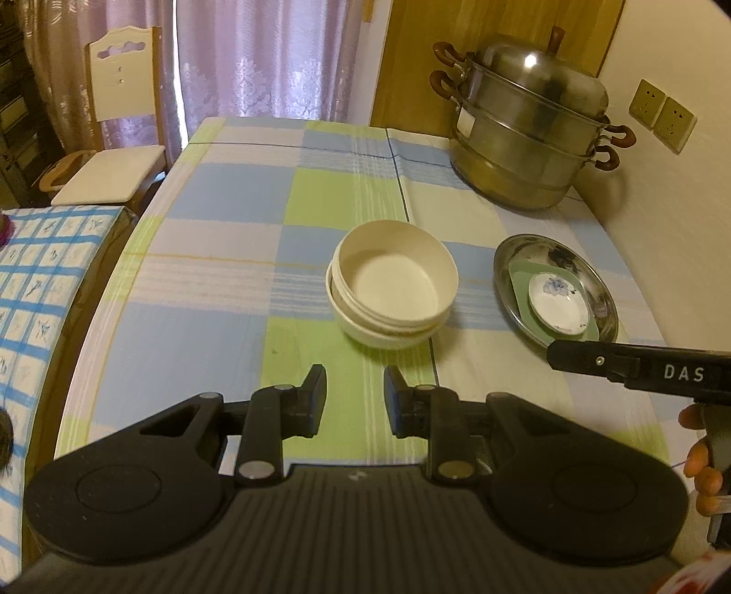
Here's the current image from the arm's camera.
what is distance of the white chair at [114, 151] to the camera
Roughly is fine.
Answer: 44 inches
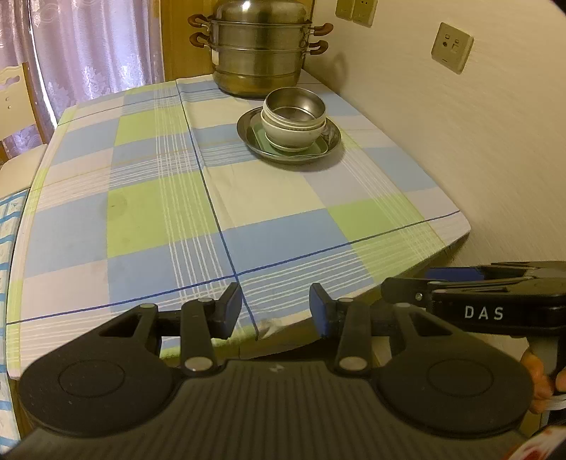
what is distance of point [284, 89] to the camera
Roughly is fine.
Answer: 19 inches
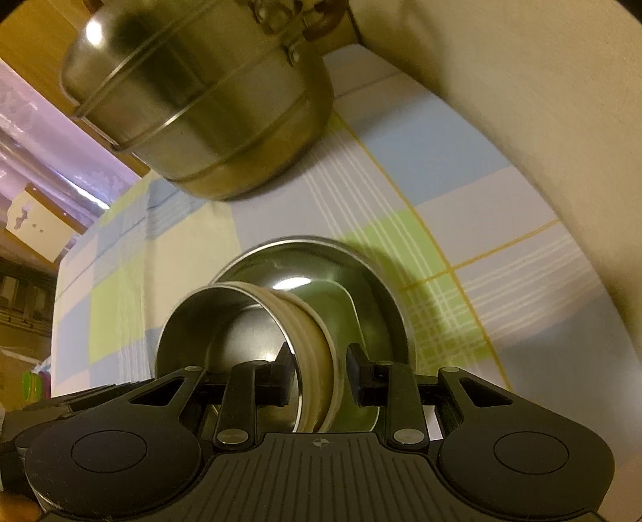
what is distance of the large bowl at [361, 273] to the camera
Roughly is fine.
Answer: 9 inches
